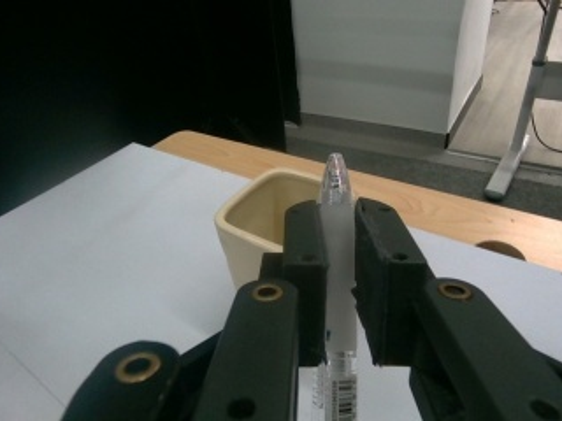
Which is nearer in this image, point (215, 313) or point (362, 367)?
point (362, 367)

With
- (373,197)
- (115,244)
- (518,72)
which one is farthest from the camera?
(518,72)

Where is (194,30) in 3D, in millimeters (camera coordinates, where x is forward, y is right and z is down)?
(1285, -287, -600)

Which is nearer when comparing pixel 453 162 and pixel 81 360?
pixel 81 360

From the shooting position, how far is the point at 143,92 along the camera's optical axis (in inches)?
45.66

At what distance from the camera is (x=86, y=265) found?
408 mm

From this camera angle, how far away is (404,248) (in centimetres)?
7.7

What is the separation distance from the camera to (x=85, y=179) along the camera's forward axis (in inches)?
21.64

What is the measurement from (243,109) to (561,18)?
274.4 centimetres

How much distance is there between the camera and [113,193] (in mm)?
511

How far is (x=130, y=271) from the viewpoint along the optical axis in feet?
1.288

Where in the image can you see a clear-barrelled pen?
[334,264]

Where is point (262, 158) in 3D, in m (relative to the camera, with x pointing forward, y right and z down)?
(0.577, -0.027, -0.078)

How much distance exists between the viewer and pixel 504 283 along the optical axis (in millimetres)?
315

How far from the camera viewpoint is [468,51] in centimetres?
160.4

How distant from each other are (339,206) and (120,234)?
400 millimetres

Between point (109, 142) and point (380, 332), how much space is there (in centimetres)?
115.6

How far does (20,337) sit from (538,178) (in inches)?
65.34
